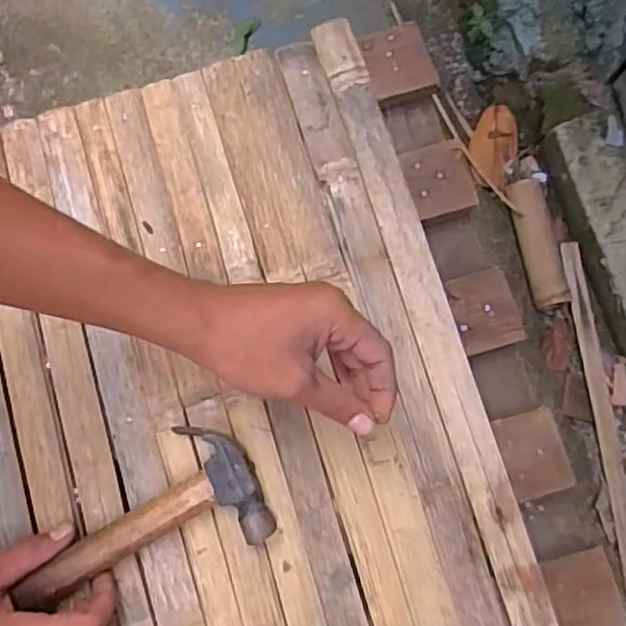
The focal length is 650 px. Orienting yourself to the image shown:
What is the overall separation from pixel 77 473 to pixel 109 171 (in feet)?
0.745

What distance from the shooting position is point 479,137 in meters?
0.973

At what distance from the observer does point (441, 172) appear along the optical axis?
507 millimetres

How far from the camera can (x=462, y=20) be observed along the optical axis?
38.84 inches

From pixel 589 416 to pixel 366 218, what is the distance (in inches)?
22.82

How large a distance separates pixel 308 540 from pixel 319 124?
31.0 cm

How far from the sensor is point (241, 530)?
1.482 ft

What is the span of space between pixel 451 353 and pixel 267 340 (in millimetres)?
171

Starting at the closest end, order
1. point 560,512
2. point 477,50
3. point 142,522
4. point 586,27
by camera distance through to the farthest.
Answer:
point 142,522 < point 560,512 < point 586,27 < point 477,50

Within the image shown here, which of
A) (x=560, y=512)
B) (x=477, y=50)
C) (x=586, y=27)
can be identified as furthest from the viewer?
(x=477, y=50)

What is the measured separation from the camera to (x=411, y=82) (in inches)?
20.34

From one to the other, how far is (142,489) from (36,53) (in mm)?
818

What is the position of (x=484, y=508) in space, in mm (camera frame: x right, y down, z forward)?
(120, 137, 453)

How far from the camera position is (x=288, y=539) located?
45.1 cm

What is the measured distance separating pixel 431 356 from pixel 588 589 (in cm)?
19.6

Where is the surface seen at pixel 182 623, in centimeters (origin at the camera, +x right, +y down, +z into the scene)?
(-8.9, 21.1, 44.1)

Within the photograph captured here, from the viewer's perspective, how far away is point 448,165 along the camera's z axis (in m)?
0.508

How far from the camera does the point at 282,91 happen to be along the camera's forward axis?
1.675 ft

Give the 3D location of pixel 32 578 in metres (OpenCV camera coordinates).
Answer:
(-0.184, 0.174, 0.424)

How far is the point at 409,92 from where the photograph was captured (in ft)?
1.712

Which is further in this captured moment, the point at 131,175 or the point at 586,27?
the point at 586,27

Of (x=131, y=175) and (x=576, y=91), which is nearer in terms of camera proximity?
(x=131, y=175)

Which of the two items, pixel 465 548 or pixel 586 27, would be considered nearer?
pixel 465 548
